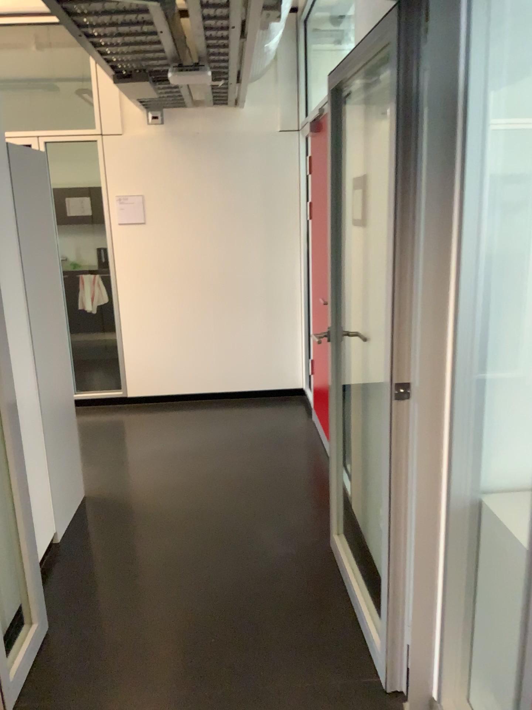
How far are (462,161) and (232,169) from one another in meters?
3.38

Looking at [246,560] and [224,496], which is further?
[224,496]

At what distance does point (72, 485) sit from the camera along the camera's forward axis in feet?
10.4

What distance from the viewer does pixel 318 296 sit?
3.99 m

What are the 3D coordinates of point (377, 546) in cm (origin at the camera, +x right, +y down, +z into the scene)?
(46, 82, 245)

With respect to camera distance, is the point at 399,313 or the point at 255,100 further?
the point at 255,100

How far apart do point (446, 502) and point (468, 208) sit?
81 cm

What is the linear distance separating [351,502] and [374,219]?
1.32m

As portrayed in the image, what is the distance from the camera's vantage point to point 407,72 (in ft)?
5.18

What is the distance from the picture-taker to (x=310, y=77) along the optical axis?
450 centimetres

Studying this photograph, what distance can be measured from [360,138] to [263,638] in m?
1.96

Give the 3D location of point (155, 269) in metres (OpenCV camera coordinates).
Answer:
(-0.88, -0.63, 4.76)

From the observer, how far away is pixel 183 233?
4.71m

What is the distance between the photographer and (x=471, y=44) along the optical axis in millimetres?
1419

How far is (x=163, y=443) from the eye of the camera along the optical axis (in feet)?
13.5

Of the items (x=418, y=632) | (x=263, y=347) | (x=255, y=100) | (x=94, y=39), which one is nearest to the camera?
(x=418, y=632)

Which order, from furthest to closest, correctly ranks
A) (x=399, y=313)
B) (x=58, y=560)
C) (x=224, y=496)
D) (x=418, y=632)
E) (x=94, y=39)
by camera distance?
(x=224, y=496) > (x=58, y=560) > (x=94, y=39) > (x=418, y=632) > (x=399, y=313)

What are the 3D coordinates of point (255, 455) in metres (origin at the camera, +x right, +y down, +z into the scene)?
(-0.07, 0.71, 3.91)

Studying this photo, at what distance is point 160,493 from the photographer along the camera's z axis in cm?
339

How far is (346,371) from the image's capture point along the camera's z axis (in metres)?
2.72

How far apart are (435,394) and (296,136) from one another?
3.47 m

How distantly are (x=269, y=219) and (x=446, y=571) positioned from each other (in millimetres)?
3477

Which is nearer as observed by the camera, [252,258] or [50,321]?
[50,321]
